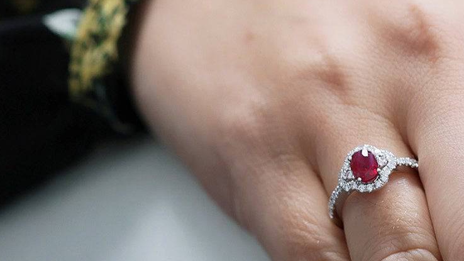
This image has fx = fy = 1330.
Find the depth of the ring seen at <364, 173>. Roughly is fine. 24 centimetres
